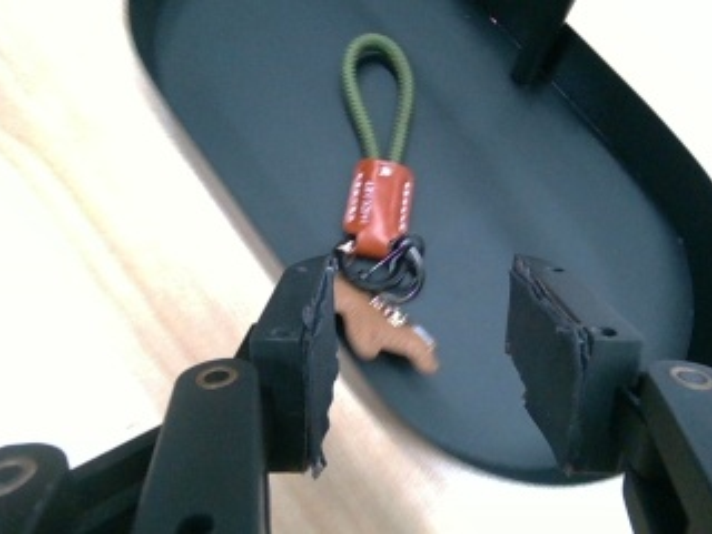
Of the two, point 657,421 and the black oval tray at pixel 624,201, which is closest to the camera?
point 657,421
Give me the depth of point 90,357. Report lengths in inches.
7.6
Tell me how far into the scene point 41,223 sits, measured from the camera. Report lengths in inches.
8.1
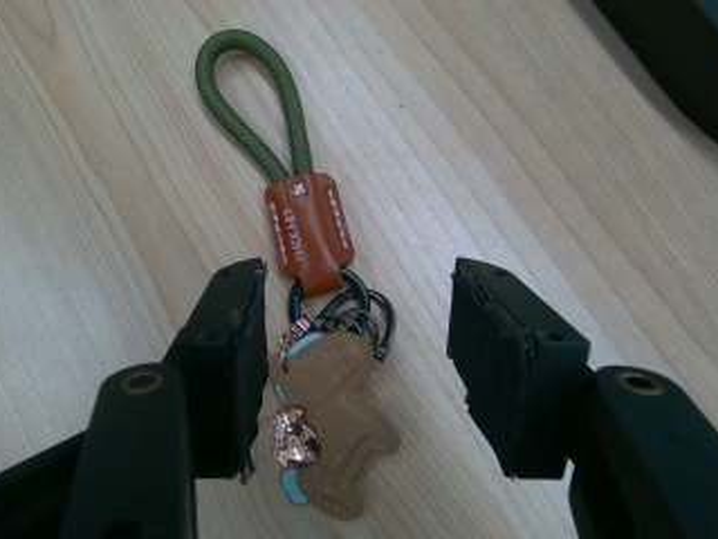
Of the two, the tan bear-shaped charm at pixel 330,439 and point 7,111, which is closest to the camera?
tan bear-shaped charm at pixel 330,439
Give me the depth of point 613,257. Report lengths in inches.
6.7
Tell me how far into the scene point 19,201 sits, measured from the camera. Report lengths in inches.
6.8
